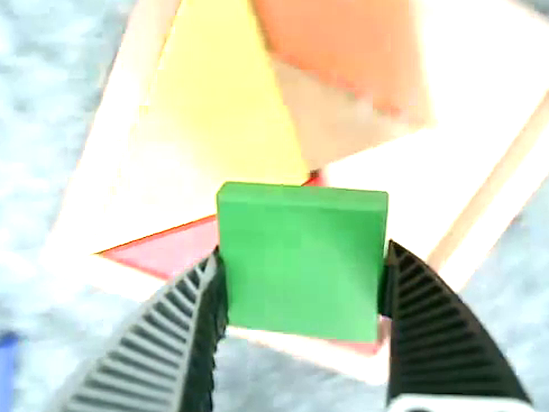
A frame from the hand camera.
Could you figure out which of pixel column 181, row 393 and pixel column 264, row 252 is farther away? pixel column 264, row 252
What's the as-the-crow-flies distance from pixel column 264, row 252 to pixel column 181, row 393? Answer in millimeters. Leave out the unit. 37
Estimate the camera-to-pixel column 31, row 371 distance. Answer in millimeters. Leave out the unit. 208
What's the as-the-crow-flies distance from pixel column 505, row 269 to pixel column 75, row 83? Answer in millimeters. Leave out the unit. 139
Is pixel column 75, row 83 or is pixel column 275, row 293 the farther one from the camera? pixel column 75, row 83
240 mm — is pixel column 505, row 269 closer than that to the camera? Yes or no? yes
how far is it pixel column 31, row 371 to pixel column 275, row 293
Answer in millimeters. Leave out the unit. 139
